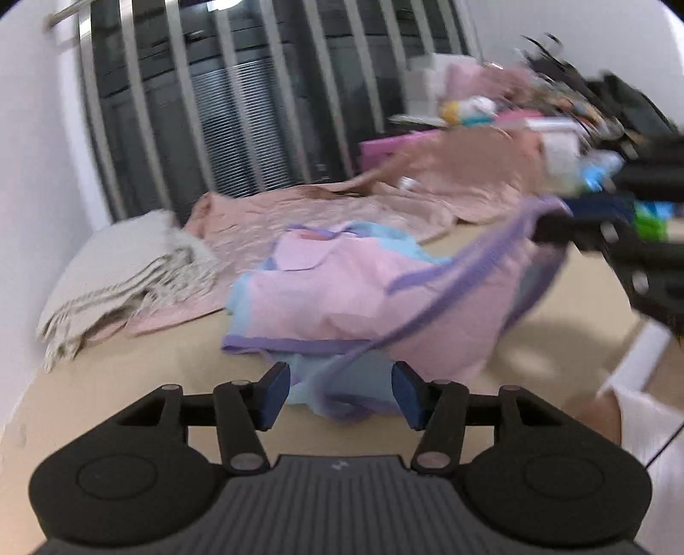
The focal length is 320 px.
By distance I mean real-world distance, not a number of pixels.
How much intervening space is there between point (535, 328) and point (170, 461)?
9.79 inches

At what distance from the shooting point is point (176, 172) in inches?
29.26

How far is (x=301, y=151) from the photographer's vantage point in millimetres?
827

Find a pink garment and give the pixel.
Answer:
(342, 294)

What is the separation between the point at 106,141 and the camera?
622mm

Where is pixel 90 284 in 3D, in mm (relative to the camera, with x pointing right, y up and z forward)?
(-377, 10, 372)

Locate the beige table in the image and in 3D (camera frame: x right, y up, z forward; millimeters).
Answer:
(128, 384), at (-218, -96, 265)

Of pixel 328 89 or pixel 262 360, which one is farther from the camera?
pixel 328 89

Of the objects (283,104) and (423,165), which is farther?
(283,104)

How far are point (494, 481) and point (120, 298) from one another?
1.587 feet

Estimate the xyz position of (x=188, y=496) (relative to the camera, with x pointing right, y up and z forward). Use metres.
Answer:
(-0.029, -0.039, 0.046)

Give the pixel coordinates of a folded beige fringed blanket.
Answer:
(124, 273)

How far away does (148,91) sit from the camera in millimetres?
628

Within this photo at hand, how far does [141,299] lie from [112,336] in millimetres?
76

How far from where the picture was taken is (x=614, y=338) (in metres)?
0.174

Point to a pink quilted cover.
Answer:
(325,209)

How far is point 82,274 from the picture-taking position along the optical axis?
0.390 meters

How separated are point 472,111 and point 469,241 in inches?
13.30

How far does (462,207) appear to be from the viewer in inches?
19.38

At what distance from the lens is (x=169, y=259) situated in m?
0.412

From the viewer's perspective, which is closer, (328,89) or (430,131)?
(430,131)
